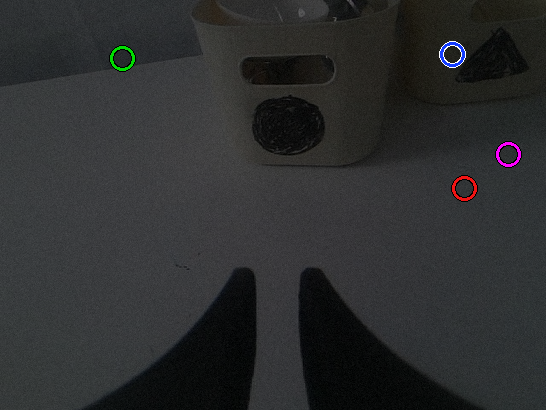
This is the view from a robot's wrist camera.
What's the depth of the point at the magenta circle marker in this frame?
I'd estimate 42.6cm.
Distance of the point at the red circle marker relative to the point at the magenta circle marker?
Around 7.7cm, point to point.
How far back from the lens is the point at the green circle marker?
It's 75.2cm away.
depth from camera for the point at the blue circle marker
45.5cm from the camera.
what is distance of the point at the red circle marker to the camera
39.1cm.
